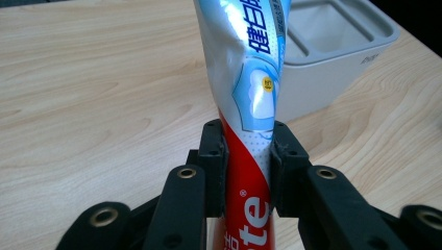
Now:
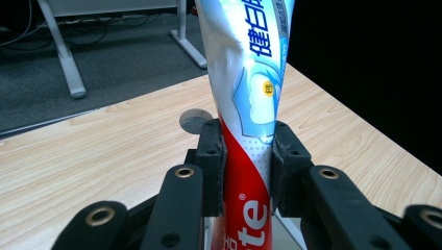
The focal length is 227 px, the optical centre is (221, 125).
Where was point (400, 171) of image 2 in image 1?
[425, 65]
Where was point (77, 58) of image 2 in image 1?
out of view
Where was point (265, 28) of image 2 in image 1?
moved
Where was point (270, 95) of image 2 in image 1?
moved
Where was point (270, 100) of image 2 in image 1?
moved
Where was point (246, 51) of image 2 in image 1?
moved
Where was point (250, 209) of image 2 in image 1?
moved
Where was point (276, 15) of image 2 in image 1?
moved
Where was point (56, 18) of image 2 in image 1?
out of view
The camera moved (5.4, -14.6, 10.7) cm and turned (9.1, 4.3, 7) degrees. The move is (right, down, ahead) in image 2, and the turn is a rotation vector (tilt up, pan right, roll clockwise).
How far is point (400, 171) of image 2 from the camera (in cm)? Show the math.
Match in image 1: (425, 65)
Lens distortion: small
Corrected for the turn = (425, 65) rotated by (-9.1, -4.3, -7) degrees = (384, 84)
Disparity in y = 84 - 171 = -87 px
Pixels from centre = 84 - 125 = -41 px
Depth = (focal length · move down - pixels from centre · move ahead) / disparity = (227 · (-14.6) - (-41) · 10.7) / (-87) = (-3314.2 - (-438.7)) / (-87) = -2875.5 / (-87) = 33.1 cm
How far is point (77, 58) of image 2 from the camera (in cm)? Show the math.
Match in image 1: out of view, so can't triangulate
Estimated depth ≈ 133.7 cm
